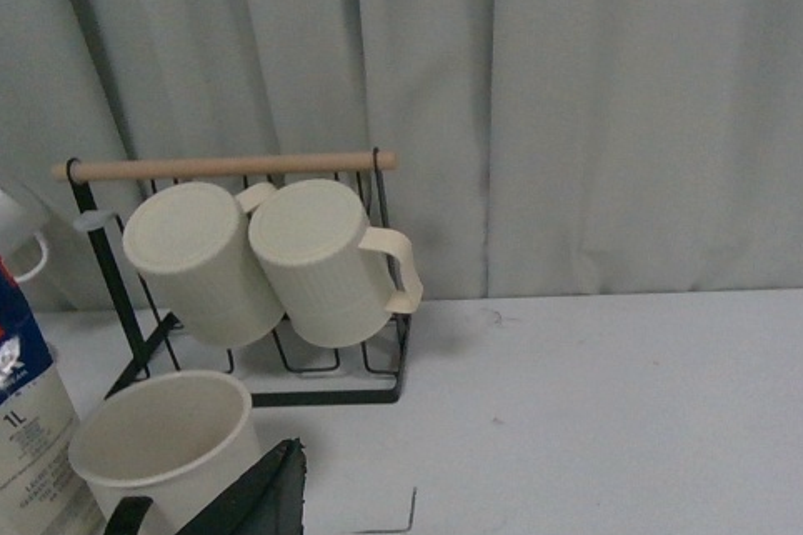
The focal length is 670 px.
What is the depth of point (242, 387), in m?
0.39
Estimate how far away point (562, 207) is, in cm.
56.2
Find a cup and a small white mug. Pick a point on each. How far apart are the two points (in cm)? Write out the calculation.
Cup: pixel (317, 245), depth ≈ 40.9 cm
Small white mug: pixel (184, 237), depth ≈ 41.5 cm
Gap across the image ≈ 8.6 cm
Depth gap = 41.5 - 40.9 = 0.6 cm
Straight-line distance = √(gap across the image² + depth gap²) = √(8.6² + 0.6²) = 8.6 cm
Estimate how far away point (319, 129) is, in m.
0.51
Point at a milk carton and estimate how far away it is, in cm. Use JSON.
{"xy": [29, 512], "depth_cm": 35.9}
